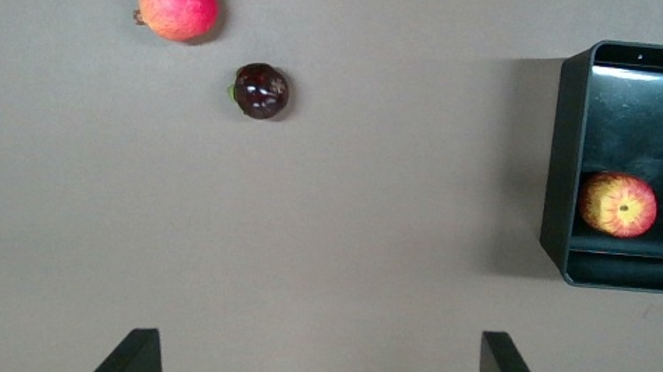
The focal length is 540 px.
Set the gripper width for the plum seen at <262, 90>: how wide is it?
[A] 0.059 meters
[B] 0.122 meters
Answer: [A] 0.059 meters
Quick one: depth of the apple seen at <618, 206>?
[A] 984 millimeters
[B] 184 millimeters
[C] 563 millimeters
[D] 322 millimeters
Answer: [C] 563 millimeters
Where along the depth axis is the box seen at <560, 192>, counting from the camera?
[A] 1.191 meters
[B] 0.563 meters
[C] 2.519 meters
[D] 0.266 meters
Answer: [B] 0.563 meters
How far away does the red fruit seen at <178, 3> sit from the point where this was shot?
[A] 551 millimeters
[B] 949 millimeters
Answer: [A] 551 millimeters
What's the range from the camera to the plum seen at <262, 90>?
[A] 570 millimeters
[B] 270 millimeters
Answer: [A] 570 millimeters
